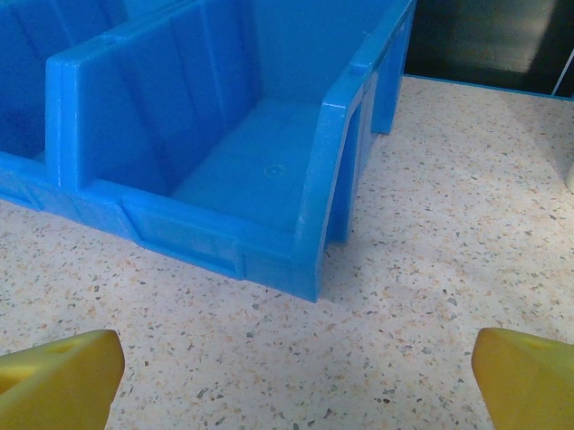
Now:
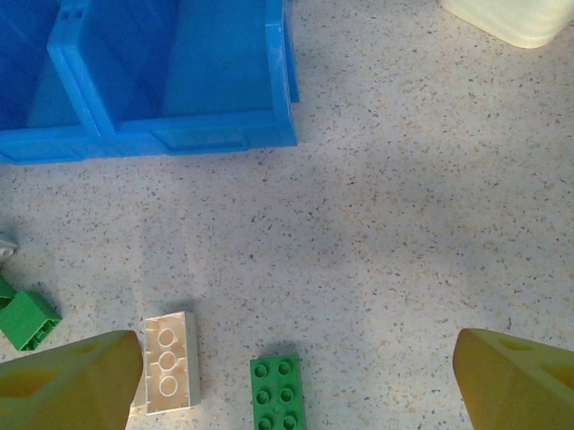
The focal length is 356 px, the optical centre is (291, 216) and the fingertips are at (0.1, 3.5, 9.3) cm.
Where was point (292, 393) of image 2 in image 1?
out of view
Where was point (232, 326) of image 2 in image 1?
out of view
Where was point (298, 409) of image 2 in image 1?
out of view
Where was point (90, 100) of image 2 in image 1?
[67, 137]
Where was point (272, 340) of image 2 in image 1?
out of view
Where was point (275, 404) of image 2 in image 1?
out of view
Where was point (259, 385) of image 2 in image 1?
out of view
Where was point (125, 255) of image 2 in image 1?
out of view
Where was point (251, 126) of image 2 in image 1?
[253, 246]
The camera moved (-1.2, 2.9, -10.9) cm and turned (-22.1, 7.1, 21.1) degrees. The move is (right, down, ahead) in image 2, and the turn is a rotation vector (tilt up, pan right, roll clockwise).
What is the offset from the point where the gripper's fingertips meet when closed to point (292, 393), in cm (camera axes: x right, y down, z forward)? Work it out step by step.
Same point in image 1: out of view, so can't triangulate
Depth by eye ~ 22.5 cm
Right of the camera = (x - centre x) * depth / focal length = (292 - 291) * 22.5 / 356 = 0.1 cm
Down from the camera = (y - centre y) * depth / focal length = (393 - 216) * 22.5 / 356 = 11.2 cm
From the fingertips = (right, down, depth) - fingertips = (0.1, 11.2, 22.5) - (0.1, 3.5, 9.3) = (0.0, 7.7, 13.2) cm
Between the fingers? no
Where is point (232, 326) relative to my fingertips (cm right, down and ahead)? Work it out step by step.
Same point in image 1: out of view, so can't triangulate
Depth by eye ~ 26.9 cm
Right of the camera = (x - centre x) * depth / focal length = (232 - 291) * 26.9 / 356 = -4.5 cm
Down from the camera = (y - centre y) * depth / focal length = (326 - 216) * 26.9 / 356 = 8.3 cm
From the fingertips = (right, down, depth) - fingertips = (-4.5, 8.3, 26.9) - (0.1, 3.5, 9.3) = (-4.6, 4.8, 17.6) cm
Between the fingers? no
